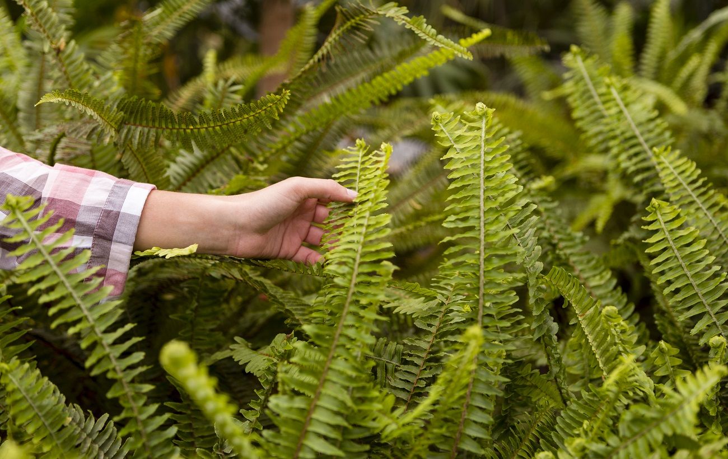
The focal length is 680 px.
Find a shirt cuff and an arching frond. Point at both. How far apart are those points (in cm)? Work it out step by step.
Shirt cuff: at (111, 221), depth ≈ 72.1 cm
Arching frond: at (598, 326), depth ≈ 69.0 cm
Gap in the image plane ≈ 51.4 cm
Depth gap = 72.1 - 69.0 = 3.1 cm
Total distance = √(gap in the image plane² + depth gap²) = √(51.4² + 3.1²) = 51.5 cm
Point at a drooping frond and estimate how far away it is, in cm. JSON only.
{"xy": [174, 125], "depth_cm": 78.6}
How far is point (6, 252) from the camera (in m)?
0.717
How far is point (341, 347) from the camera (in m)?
0.593
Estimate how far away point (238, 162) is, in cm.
98.5
